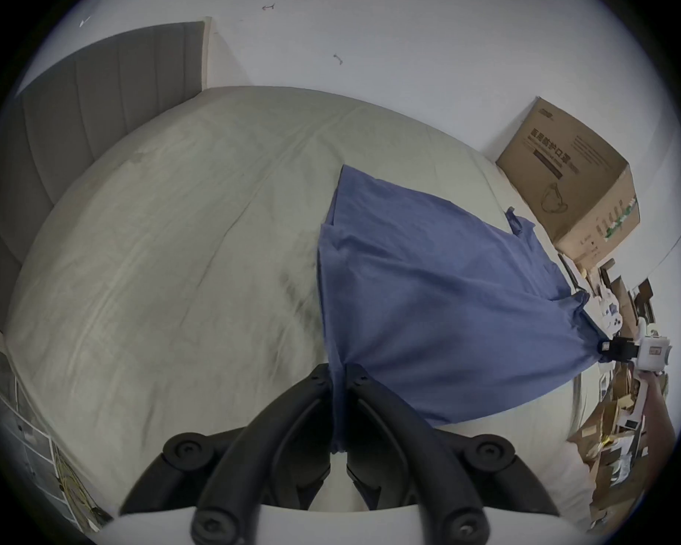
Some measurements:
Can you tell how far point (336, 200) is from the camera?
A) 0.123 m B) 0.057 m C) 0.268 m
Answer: C
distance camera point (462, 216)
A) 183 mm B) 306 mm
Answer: B
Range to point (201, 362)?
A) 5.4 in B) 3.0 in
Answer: A
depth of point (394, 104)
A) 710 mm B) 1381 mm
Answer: A
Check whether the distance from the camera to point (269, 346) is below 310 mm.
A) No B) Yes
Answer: B
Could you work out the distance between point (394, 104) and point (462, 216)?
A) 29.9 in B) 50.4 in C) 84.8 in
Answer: A
